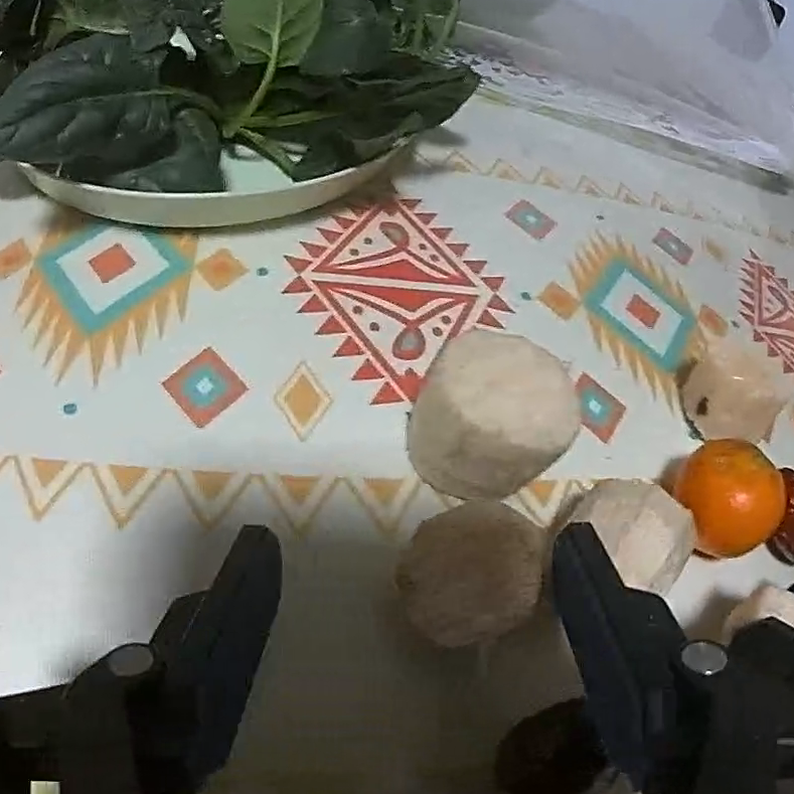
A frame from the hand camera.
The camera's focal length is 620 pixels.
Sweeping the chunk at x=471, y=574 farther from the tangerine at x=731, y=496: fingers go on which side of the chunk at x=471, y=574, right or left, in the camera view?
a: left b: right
b
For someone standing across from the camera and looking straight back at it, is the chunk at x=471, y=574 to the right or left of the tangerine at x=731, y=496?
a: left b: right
b
